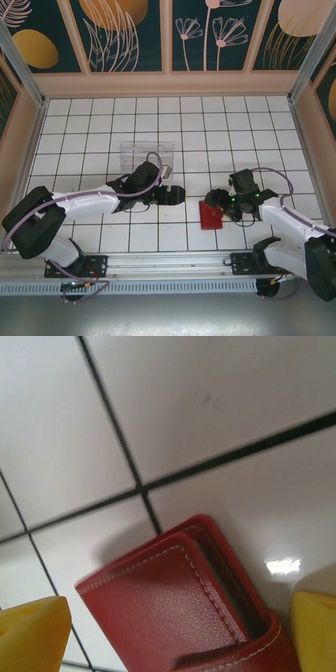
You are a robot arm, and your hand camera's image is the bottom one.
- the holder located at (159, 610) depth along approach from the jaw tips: 0.5cm
